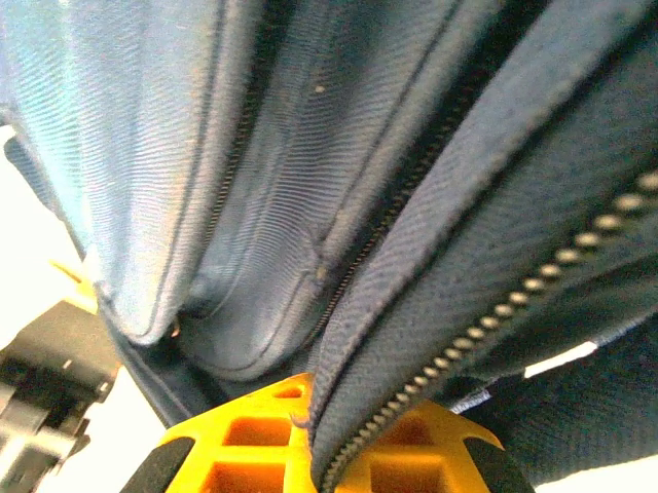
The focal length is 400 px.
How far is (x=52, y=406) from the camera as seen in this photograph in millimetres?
208

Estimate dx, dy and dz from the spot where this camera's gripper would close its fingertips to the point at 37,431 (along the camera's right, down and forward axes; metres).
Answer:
(-0.146, 0.057, 0.103)

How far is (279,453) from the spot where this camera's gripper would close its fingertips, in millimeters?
35

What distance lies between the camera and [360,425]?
0.178 ft

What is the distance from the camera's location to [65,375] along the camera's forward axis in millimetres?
222

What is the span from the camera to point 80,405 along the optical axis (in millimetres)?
225

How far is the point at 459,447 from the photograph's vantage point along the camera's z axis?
0.061 m

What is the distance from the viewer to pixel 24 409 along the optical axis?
196 millimetres

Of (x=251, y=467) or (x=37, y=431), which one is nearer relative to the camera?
(x=251, y=467)

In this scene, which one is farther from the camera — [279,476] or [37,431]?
[37,431]

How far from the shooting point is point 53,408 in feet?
0.684

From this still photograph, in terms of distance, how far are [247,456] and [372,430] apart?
0.064 feet

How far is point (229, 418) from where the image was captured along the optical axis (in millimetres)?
69

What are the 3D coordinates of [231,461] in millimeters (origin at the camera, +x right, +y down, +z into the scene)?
(-15, 32, 59)

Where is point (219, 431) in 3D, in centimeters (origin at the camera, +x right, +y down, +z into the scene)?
(-1.8, 3.0, 6.5)

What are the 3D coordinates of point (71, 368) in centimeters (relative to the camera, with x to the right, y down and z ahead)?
(-14.5, 6.9, 22.1)

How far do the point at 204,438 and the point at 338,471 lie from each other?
0.023 metres

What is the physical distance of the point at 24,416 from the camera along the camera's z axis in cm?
19.5

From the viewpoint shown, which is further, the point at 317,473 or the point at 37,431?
the point at 37,431

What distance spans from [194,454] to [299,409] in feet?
0.063

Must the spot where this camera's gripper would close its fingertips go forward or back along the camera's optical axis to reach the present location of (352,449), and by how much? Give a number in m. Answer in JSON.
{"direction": "back", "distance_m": 0.038}

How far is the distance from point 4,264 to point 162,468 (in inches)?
30.03

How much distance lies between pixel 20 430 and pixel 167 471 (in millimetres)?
199

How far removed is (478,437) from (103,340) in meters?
0.227
